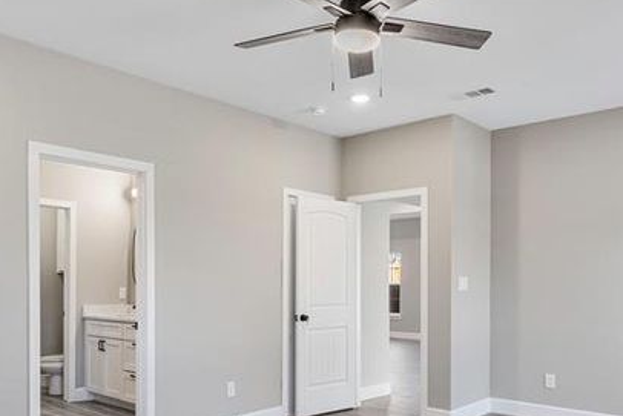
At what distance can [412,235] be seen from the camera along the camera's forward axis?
13508mm

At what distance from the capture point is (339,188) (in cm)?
641

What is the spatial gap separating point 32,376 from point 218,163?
7.42ft

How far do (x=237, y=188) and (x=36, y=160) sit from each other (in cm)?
177

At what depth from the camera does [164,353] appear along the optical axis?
451cm

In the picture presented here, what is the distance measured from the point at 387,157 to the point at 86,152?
2967 mm

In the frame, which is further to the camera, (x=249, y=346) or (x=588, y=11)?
(x=249, y=346)

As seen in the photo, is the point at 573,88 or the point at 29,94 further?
the point at 573,88

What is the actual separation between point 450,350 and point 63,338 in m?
4.19

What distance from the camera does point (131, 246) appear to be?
6.82 m

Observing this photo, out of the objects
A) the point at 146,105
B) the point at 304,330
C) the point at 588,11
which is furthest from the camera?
the point at 304,330

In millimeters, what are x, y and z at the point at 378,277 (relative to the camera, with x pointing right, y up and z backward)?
(770, -835, -7012)

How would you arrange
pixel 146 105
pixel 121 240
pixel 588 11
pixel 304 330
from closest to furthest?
1. pixel 588 11
2. pixel 146 105
3. pixel 304 330
4. pixel 121 240

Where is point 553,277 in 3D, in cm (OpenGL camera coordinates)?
(226, -68, -568)

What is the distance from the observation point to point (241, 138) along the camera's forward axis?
211 inches

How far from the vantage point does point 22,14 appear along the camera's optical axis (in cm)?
359

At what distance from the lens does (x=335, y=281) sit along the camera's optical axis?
236 inches

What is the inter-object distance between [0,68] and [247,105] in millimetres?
2012

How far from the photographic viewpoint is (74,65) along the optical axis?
4231 millimetres

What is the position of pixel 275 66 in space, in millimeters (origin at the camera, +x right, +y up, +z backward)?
(-259, 952, -4394)

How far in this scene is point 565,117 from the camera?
5748 mm

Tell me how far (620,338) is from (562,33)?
9.25ft
